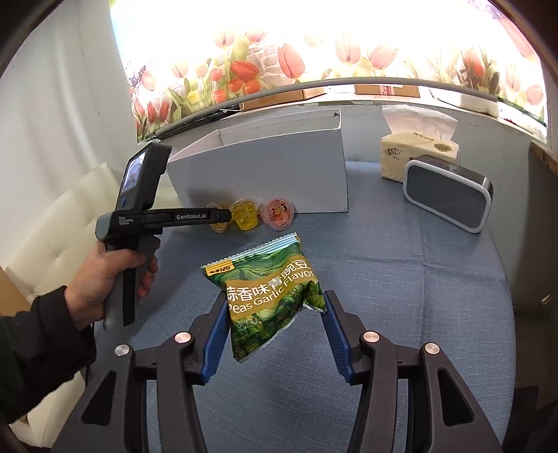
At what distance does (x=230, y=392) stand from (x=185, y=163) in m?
0.31

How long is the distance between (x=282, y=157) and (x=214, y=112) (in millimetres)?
472

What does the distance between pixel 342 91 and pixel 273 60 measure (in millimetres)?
318

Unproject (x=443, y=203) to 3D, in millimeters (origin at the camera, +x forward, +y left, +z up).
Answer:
(221, -227, 51)

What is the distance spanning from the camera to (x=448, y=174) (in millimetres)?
195

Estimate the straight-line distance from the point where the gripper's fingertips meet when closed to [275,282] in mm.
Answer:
17

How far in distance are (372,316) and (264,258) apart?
4.51 inches

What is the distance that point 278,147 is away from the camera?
9.97 inches

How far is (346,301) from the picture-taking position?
0.622ft

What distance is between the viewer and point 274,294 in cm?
11.2

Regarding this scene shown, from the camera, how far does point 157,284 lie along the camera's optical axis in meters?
0.27

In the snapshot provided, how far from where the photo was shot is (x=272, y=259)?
5.34 inches

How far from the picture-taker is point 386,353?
64 millimetres

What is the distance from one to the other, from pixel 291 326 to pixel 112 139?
4.925 feet

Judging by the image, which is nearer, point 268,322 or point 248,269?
point 268,322

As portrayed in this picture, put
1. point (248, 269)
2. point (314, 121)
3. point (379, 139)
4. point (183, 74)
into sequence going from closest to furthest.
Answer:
point (248, 269) < point (314, 121) < point (379, 139) < point (183, 74)

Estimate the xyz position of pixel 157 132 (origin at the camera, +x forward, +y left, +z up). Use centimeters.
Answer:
(66.2, 45.3, 42.0)

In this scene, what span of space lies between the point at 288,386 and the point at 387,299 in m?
0.12

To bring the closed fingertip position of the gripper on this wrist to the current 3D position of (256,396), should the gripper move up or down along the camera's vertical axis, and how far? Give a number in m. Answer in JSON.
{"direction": "down", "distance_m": 0.089}

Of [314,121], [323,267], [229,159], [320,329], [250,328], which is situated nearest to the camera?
[250,328]

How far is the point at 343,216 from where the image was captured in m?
0.29

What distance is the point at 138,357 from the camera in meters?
0.06

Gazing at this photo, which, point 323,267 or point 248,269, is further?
point 323,267

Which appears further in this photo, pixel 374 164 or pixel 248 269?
pixel 374 164

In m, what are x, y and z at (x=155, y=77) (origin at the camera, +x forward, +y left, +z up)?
(0.509, 0.430, 0.585)

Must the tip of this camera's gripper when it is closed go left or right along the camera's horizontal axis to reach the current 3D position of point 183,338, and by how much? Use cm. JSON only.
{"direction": "left", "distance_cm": 3.8}

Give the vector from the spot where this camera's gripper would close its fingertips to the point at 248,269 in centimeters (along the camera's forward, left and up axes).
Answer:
(0.1, 1.7, 1.9)
